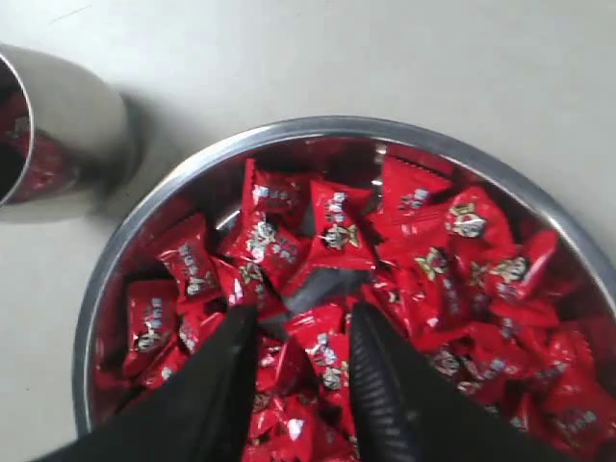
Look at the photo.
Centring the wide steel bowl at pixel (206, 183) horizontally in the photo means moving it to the right.
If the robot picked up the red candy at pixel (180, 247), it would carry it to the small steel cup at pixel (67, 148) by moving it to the left in the frame.
